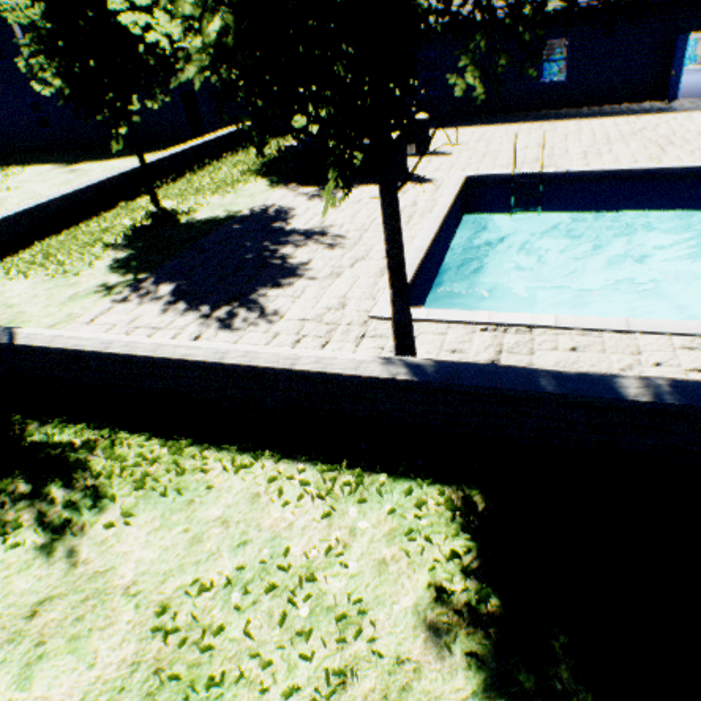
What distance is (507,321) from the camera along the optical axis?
6.64 metres

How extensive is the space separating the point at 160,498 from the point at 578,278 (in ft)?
37.2

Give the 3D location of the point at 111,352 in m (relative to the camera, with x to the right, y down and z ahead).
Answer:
(-2.71, 0.02, 5.79)

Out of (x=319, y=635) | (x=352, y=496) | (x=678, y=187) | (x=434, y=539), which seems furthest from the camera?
(x=678, y=187)

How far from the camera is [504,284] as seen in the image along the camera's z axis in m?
13.2

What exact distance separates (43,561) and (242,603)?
74.9 inches

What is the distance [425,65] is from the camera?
29.7 m

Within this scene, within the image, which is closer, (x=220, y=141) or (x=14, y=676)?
(x=14, y=676)

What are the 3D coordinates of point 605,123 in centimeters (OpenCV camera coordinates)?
(864, -768, 1680)

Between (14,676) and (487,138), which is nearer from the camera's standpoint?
(14,676)

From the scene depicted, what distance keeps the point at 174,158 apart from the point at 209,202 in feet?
16.1

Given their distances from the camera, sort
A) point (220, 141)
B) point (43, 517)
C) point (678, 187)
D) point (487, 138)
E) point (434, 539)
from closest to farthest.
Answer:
point (434, 539)
point (43, 517)
point (678, 187)
point (487, 138)
point (220, 141)

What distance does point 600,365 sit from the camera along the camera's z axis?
5.67 metres

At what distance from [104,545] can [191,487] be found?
847 mm

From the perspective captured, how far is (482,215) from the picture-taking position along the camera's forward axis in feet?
44.8

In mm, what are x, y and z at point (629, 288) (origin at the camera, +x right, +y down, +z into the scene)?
(6561, -1480, 11718)

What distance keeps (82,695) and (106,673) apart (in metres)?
0.17

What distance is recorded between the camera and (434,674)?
10.6 ft

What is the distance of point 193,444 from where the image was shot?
5.41 metres

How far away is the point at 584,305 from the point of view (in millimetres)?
11466

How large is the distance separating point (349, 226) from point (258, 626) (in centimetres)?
866

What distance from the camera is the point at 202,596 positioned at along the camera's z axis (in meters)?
3.91

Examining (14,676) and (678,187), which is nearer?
(14,676)
